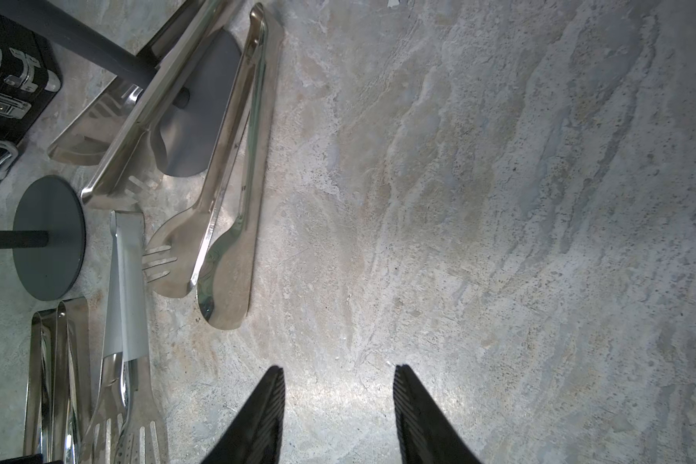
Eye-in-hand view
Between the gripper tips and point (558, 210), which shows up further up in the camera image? Point (558, 210)
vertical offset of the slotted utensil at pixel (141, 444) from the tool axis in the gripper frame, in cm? Down 20.3 cm
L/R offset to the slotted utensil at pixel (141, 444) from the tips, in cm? Left 19.1 cm
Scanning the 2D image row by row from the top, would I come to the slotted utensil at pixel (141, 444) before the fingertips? No
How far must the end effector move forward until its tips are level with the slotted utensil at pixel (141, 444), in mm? Approx. 79 mm
